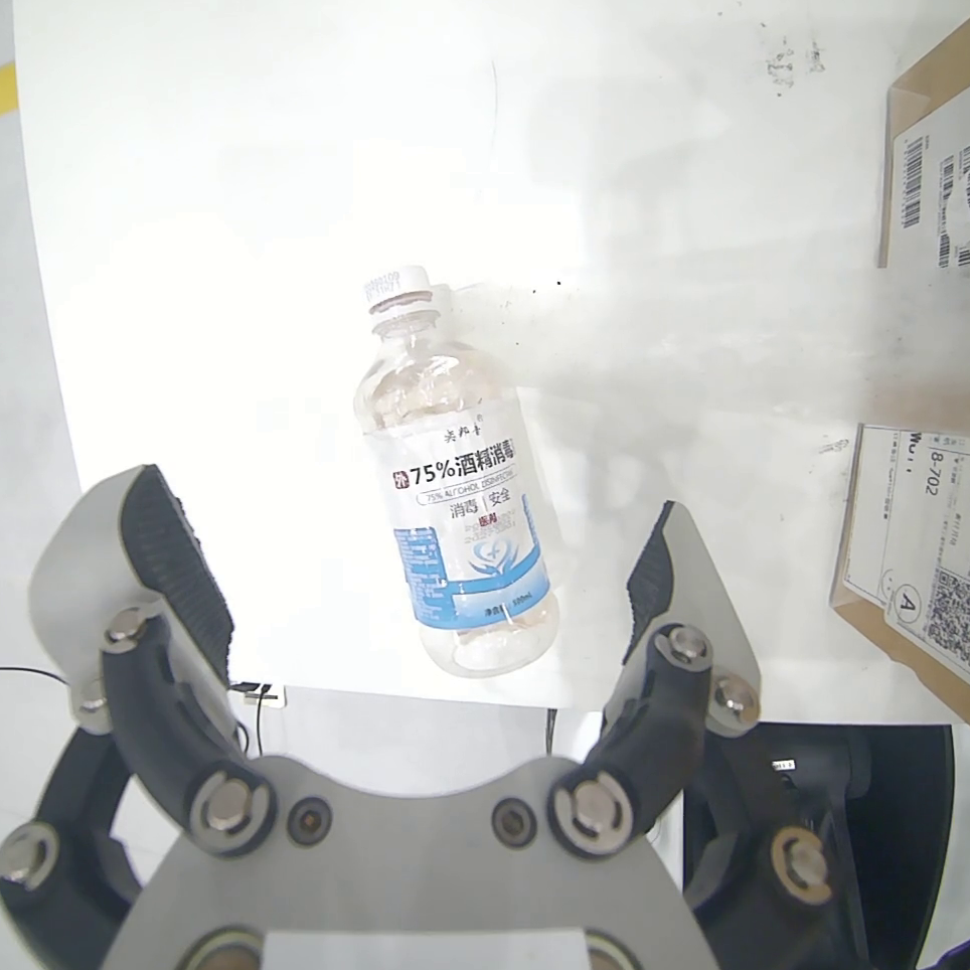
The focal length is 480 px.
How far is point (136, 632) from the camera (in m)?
0.087
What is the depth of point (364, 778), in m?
1.075
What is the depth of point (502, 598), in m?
0.201
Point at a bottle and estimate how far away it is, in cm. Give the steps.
Pixel: (440, 421)
Endpoints: (397, 269), (513, 669)
Apparent span = sqrt((513 - 397)^2 + (669 - 269)^2) = 416 px
Physical span: about 17.6 cm
Depth = focal length * physical span / apparent span = 480 * 17.6 / 416 = 20.3 cm
